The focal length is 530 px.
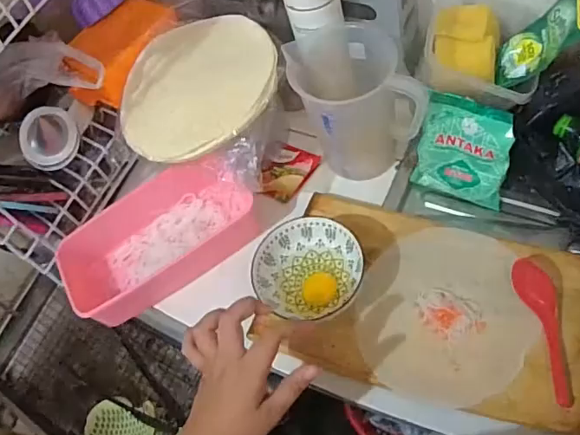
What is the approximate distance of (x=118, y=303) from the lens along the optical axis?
62.1 centimetres

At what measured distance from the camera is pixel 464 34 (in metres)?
0.547

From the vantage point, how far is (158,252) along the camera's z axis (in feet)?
2.166

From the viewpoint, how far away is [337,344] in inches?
21.44

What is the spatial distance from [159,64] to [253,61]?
0.137 metres

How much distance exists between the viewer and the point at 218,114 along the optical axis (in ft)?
1.853

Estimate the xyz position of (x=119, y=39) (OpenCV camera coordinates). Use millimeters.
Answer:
(-258, -257, 733)

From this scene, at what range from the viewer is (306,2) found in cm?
55.3

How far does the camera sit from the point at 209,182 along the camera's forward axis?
2.303 feet

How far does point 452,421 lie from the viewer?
19.44 inches

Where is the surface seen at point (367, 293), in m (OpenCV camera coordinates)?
(0.081, 0.082, 0.561)

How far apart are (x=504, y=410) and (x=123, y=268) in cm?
47.9

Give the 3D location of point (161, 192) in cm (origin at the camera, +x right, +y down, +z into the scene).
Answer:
(-17.2, -3.1, 70.4)

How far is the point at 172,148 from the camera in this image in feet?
1.901
